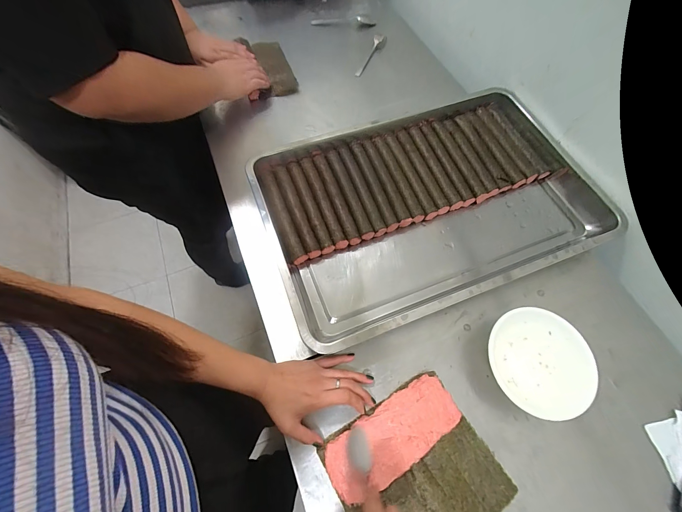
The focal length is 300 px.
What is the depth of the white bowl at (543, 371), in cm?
43.2
